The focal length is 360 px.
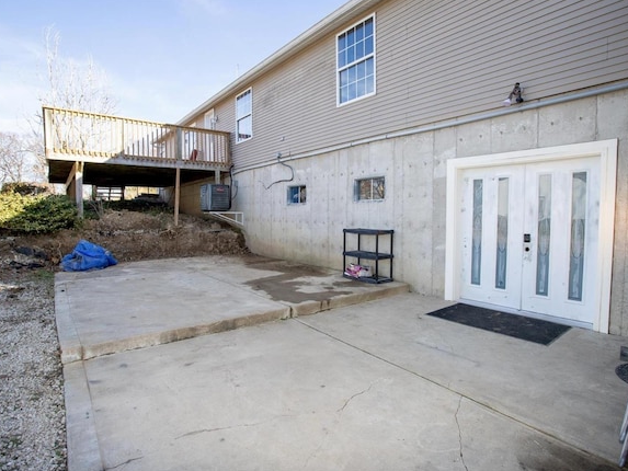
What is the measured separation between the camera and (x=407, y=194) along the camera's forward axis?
631 cm

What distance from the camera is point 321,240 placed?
8390 millimetres

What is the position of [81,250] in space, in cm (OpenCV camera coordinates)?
(-534, 34, 826)

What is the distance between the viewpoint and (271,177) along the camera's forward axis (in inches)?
394

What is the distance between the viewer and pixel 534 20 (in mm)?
4602

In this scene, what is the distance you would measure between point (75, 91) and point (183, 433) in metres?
20.8

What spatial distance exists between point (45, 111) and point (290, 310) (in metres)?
8.13

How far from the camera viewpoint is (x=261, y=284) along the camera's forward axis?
253 inches

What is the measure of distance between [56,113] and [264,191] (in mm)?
5465

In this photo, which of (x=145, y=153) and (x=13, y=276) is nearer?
(x=13, y=276)

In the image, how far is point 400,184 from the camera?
6430mm

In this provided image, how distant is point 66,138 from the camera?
31.2 ft

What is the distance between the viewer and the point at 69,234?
898 cm

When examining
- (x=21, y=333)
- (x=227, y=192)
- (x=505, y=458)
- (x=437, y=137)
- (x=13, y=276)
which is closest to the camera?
(x=505, y=458)

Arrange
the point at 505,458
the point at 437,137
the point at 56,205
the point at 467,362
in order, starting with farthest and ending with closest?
the point at 56,205, the point at 437,137, the point at 467,362, the point at 505,458

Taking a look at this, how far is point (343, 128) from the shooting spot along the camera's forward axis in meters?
7.59

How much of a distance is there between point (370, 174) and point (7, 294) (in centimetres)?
666

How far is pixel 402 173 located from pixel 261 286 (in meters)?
3.21

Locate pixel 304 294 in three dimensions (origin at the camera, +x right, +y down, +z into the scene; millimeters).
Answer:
(-152, 919, 5586)

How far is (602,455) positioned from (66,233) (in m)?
10.5

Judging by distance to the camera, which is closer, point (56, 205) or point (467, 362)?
point (467, 362)

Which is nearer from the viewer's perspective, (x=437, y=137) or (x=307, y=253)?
(x=437, y=137)

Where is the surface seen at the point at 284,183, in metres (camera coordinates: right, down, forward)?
(-0.79, -1.39, 9.53)
